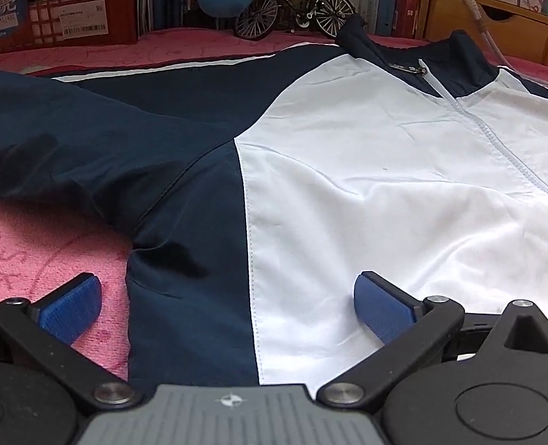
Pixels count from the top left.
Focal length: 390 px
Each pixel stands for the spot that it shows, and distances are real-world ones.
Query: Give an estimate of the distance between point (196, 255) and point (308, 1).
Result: Close to 40.0 cm.
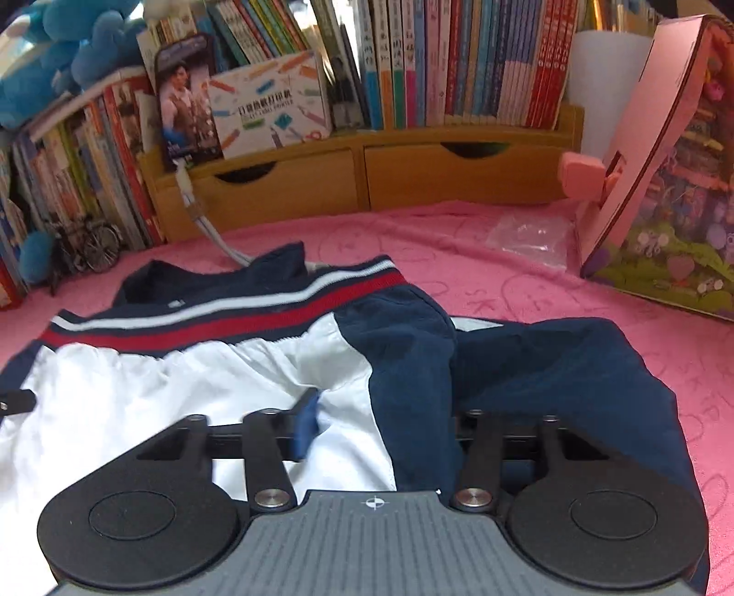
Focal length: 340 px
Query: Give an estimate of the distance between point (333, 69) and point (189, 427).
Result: Close to 35.1 cm.
